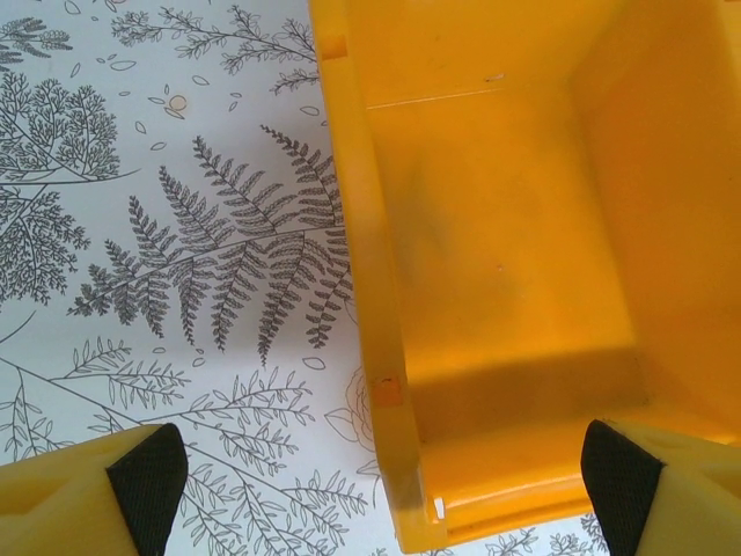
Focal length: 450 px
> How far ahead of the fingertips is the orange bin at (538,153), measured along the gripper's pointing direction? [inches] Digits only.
5.2
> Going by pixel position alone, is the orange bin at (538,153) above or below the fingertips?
above
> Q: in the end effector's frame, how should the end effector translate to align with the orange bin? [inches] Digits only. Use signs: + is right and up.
(2.7, 1.4)
